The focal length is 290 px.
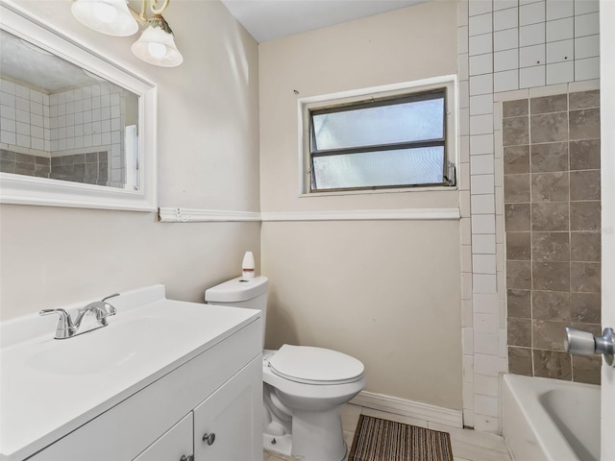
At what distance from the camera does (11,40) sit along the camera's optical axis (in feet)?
2.60

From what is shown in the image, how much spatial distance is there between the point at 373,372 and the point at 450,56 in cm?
188

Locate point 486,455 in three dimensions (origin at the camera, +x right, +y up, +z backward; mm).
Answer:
(866, -1088, -1388)

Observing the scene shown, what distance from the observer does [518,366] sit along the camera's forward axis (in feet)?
4.90

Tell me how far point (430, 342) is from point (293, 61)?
1.96m

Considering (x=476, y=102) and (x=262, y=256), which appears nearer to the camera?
(x=476, y=102)

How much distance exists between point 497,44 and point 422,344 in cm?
167

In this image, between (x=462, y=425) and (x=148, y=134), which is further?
(x=462, y=425)

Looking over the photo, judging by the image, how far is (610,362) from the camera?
20.2 inches

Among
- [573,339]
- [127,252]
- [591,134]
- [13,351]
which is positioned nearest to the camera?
[573,339]

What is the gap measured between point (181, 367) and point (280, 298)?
4.15 ft

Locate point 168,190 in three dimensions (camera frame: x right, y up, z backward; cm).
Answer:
(-62, 18, -128)

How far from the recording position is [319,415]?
1332mm

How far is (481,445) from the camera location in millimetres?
1450

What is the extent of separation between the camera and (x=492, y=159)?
1517 millimetres

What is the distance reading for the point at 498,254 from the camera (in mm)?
1521

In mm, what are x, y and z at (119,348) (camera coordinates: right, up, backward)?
(-561, -352, -858)

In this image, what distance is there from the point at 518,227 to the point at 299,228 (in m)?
1.21

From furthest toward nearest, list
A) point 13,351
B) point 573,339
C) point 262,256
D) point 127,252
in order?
point 262,256 → point 127,252 → point 13,351 → point 573,339

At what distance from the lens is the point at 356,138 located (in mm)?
1907

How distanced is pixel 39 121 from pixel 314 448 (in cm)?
163

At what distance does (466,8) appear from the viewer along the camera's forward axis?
5.08 ft

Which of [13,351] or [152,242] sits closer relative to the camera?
[13,351]
